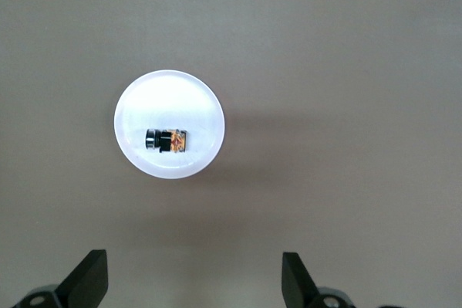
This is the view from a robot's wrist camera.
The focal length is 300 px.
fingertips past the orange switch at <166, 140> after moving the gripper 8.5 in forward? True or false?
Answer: false
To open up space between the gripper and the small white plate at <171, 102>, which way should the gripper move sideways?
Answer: right
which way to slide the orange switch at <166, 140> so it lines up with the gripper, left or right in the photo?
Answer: right
